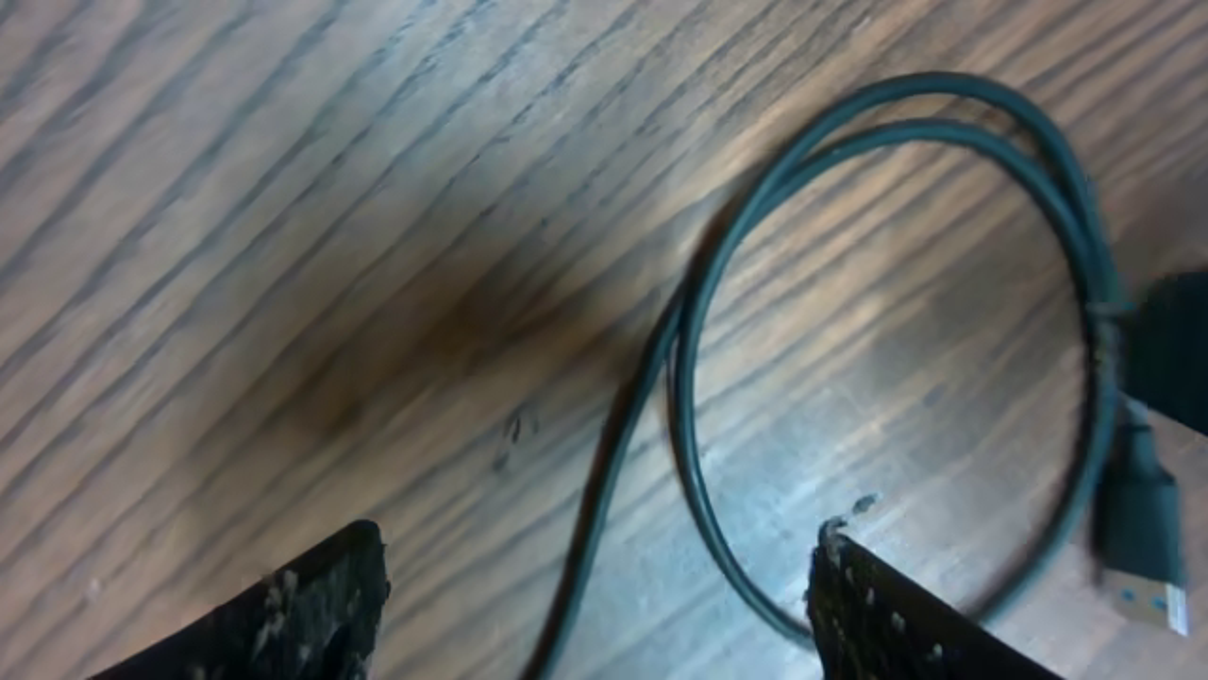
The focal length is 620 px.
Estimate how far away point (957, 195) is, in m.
0.129
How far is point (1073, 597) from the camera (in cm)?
15.6
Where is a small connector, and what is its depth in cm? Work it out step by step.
Location: (1139, 541)
Edges: (1128, 411), (1145, 620)
Size in the image = sqrt((1145 - 1128)**2 + (620 - 411)**2) = 210 px
Real size ~ 5.3 cm
Distance from the camera = focal length * real size / size in the image = 620 * 5.3 / 210 = 15.6 cm
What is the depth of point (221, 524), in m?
0.117
